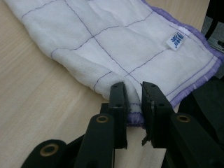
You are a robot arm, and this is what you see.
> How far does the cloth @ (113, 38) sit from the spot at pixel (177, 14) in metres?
0.108
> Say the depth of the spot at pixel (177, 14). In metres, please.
0.187
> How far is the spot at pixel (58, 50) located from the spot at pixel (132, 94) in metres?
0.059
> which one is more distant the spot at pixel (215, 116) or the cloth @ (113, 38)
spot at pixel (215, 116)
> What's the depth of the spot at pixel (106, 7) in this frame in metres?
0.164
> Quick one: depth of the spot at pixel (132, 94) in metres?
0.096
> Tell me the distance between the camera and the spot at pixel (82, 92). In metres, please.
0.121
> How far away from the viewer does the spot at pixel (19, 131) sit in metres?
0.103
